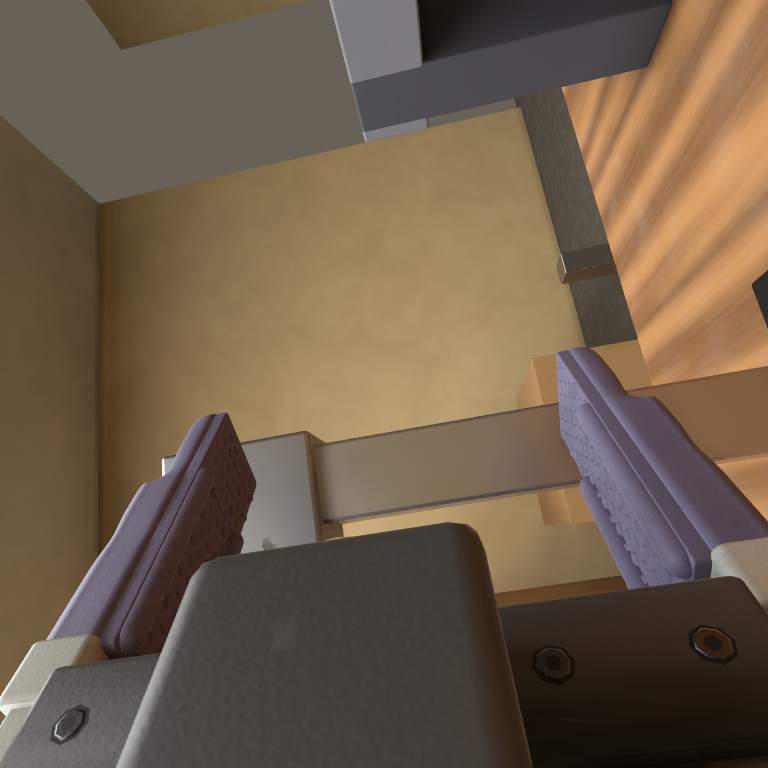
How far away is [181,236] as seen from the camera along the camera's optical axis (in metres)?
3.977

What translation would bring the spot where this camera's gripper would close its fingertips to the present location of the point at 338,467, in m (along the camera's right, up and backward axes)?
(-0.021, -0.020, -0.042)

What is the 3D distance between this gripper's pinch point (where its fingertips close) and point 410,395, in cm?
324.9

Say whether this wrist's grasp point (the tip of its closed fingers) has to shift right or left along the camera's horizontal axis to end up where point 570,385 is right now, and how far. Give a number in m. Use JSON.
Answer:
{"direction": "right", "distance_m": 0.044}

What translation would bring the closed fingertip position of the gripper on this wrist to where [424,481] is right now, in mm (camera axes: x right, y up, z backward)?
(11, -24, -36)

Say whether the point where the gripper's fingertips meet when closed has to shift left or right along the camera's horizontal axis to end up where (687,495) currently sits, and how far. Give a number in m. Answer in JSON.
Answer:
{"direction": "right", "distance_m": 0.049}

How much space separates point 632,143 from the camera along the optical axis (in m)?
0.427

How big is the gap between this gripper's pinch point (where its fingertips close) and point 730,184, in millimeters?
282

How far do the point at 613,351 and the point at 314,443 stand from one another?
220.6 cm

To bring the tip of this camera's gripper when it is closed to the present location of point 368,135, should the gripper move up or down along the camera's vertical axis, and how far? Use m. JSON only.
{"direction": "up", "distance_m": 0.200}

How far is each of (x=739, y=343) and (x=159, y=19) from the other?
19.491 ft

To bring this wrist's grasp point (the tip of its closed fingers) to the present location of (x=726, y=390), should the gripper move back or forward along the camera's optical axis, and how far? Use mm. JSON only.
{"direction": "forward", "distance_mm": 30}

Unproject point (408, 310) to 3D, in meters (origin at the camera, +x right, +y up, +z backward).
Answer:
(0.164, 0.493, -3.557)

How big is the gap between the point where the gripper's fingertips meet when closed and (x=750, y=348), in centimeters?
27.4

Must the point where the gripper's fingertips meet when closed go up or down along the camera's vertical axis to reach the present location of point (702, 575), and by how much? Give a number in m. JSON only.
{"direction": "down", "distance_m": 0.018}

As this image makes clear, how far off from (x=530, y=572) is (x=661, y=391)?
3.123 meters

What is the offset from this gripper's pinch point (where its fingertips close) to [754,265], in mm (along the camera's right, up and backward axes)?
(208, 79, -144)

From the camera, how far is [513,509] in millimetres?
3131

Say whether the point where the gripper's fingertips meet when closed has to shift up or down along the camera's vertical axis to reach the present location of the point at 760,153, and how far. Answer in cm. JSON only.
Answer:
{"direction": "up", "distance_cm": 13.3}

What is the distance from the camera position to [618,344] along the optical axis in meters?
2.185
